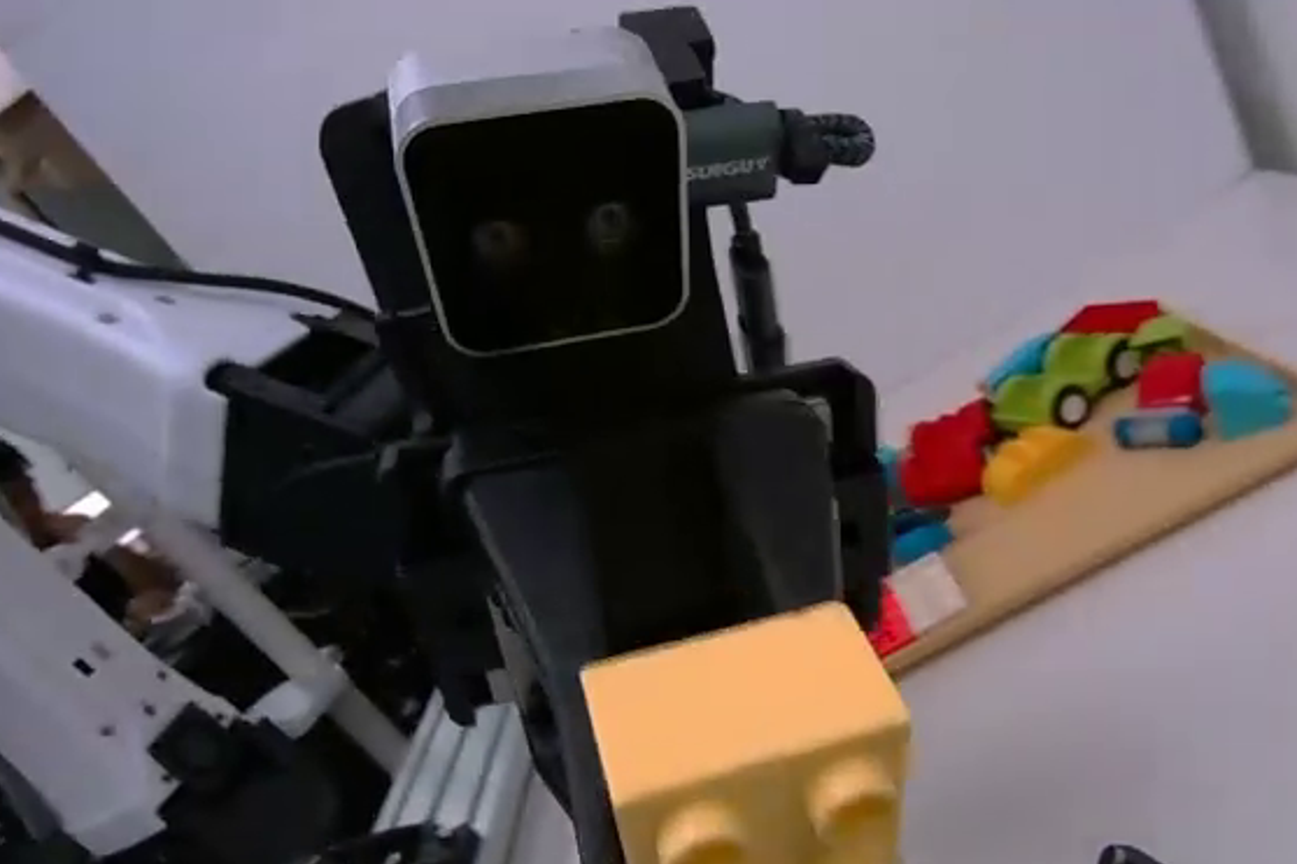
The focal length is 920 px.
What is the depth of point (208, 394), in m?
0.247
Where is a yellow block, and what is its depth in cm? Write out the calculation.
Position in the image: (748, 741)
Edges: (617, 823), (906, 749)
Apparent size = sqrt((906 - 617)^2 + (823 - 749)^2) = 298 px
Physical size ≈ 3.1 cm
Depth = focal length * physical size / apparent size = 920 * 3.1 / 298 = 9.6 cm
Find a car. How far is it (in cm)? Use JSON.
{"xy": [1053, 376], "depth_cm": 59.4}
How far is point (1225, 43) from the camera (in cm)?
72.2
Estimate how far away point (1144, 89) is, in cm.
72.2
